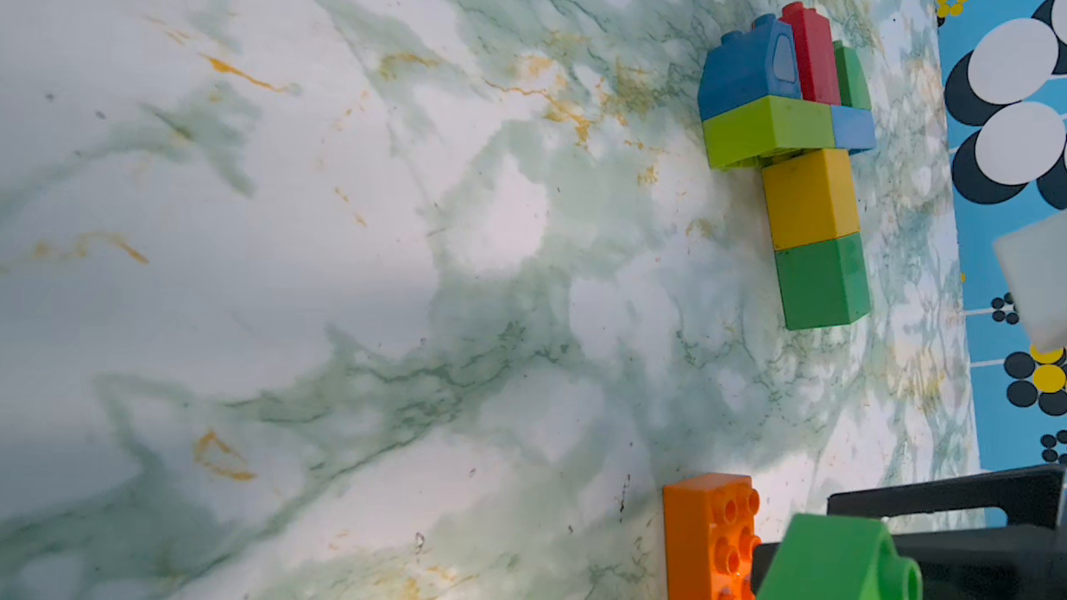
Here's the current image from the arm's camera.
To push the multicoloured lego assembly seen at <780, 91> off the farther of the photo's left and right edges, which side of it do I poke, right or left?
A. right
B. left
A
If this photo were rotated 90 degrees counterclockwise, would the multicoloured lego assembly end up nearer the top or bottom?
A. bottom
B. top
B
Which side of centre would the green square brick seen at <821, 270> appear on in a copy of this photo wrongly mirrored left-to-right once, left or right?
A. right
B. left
B
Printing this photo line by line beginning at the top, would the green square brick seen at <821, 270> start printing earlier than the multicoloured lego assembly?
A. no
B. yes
A
